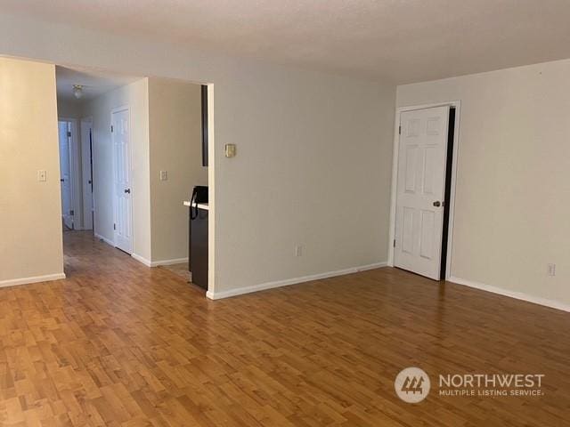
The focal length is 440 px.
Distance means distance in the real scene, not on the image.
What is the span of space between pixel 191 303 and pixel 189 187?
6.77 ft

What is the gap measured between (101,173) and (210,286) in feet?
13.0

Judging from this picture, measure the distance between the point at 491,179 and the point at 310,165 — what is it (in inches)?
75.4

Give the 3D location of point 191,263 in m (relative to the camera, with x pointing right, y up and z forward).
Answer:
(-1.04, -0.56, 4.86)

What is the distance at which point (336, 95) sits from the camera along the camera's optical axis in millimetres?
4996

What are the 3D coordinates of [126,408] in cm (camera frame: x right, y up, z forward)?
(-86, -106, 238)

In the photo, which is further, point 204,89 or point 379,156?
point 379,156

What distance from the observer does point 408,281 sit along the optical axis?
507cm

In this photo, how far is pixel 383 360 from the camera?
3025 mm

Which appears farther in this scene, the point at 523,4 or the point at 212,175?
the point at 212,175

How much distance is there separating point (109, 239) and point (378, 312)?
4.75 metres

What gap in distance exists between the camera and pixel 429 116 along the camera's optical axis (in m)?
5.09

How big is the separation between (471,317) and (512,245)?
1050 millimetres

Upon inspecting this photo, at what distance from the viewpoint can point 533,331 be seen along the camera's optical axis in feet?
11.8

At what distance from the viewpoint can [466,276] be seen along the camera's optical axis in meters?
4.92

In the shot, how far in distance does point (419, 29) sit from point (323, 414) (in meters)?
2.65

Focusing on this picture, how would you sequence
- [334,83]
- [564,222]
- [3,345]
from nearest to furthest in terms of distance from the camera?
1. [3,345]
2. [564,222]
3. [334,83]

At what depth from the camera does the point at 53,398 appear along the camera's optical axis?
2465 mm

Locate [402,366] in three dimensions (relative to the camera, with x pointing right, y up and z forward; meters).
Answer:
(0.78, -1.03, 2.93)

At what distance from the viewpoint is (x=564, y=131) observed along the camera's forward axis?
4051 mm

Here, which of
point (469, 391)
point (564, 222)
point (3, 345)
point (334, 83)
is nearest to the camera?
point (469, 391)

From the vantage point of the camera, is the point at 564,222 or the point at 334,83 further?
the point at 334,83

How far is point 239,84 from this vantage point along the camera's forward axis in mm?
4234
